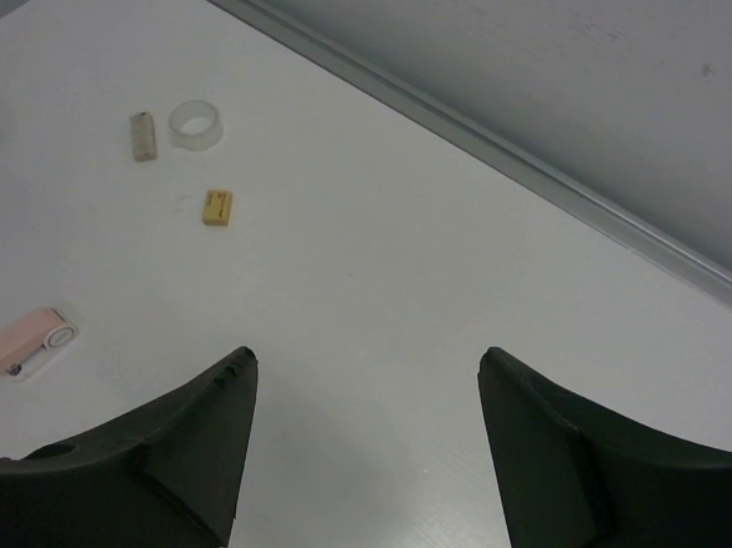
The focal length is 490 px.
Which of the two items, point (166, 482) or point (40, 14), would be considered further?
point (40, 14)

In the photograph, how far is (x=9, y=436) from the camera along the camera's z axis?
38.4cm

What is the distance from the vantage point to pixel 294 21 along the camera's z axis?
0.616 m

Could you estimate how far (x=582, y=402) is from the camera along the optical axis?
97mm

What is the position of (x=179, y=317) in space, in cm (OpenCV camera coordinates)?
(-16.2, 3.8, 42.7)

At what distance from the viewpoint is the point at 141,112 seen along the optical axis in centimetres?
50.9

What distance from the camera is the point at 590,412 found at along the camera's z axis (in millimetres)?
92

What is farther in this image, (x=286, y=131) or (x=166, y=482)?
(x=286, y=131)

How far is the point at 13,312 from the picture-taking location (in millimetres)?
427

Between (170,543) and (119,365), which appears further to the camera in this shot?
(119,365)

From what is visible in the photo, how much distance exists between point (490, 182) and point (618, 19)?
171 millimetres

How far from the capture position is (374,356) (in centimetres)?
41.5

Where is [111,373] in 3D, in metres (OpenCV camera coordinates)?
(-0.210, 0.083, 0.405)

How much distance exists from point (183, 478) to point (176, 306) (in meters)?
0.367

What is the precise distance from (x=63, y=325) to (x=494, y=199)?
39.9cm

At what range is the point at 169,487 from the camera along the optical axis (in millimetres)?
83

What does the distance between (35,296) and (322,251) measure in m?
0.255

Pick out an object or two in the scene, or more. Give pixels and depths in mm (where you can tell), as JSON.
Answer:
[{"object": "tape ring", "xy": [197, 122]}, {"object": "back wall rail", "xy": [556, 180], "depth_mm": 513}]
